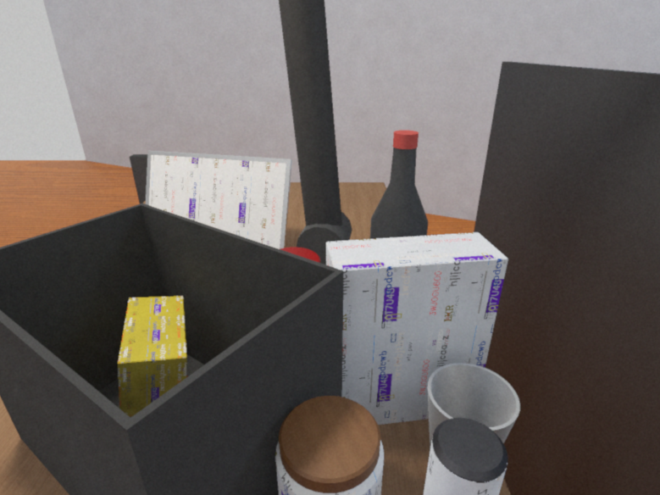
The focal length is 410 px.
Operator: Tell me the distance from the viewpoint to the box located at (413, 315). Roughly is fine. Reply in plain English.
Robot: The depth at the box located at (413, 315) is 41 centimeters.
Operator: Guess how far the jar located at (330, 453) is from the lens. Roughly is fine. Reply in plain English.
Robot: The jar located at (330, 453) has a depth from the camera of 29 centimeters.
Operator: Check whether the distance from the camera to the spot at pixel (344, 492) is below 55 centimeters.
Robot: yes
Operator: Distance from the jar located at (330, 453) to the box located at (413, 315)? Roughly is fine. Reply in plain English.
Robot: The box located at (413, 315) and the jar located at (330, 453) are 16 centimeters apart.
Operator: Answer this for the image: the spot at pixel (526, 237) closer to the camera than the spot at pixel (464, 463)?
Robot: no
